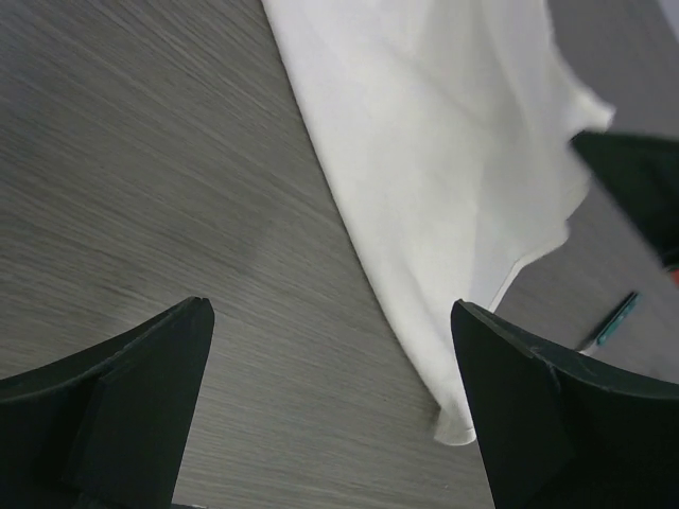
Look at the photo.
| viewer distance to the small teal-handled spoon at x=615, y=318 | 538 millimetres |
| the spot at x=353, y=154 to the small teal-handled spoon at x=615, y=318 straight line | 440 millimetres |
| sensor-to-spot at x=160, y=487 distance | 106 millimetres |
| measured depth of the spot at x=286, y=393 | 314 millimetres |
| dist the spot at x=160, y=487 to the spot at x=282, y=82 | 260 millimetres |
